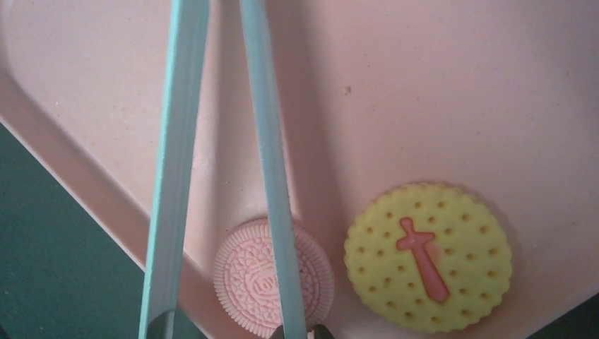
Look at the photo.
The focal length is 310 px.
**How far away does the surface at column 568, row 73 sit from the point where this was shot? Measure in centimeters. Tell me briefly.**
Along the camera's viewing axis, the surface at column 568, row 73 is 8.1 cm out.

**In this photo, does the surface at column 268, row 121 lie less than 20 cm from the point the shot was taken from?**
Yes.

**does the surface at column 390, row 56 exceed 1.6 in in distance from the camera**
Yes.

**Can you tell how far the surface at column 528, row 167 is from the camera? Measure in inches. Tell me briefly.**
The surface at column 528, row 167 is at a depth of 3.4 in.

